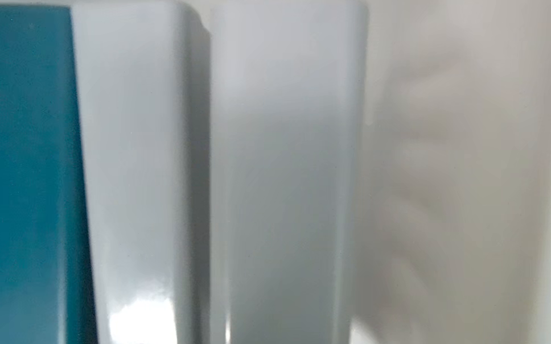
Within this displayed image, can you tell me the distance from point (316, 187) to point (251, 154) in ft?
0.04

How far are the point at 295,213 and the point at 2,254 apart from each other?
0.08 meters

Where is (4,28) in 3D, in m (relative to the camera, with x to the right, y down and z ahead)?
(-0.065, -0.032, 0.091)

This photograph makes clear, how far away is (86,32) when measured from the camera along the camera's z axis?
0.287 ft

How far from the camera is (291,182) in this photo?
0.215 feet

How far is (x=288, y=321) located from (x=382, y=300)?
6.1 centimetres

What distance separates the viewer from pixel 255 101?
6.4 cm

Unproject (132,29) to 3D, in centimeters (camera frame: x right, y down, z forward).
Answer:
(-3.2, -3.0, 8.6)

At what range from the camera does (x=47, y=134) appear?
0.303 ft

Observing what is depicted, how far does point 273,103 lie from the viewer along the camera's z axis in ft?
0.21

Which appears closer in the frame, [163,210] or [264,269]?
[264,269]

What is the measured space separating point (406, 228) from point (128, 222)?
79mm

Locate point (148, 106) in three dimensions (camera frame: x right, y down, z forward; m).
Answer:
(-0.029, -0.014, 0.087)

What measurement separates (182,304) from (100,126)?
0.04 meters

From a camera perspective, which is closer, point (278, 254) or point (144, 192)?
point (278, 254)

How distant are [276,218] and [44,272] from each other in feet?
0.22

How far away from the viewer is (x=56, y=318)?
0.10 metres

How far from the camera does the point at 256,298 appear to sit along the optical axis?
0.223 ft

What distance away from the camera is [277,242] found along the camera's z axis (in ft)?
0.22

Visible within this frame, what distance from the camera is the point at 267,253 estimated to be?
0.07 metres

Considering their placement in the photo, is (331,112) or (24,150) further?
(24,150)
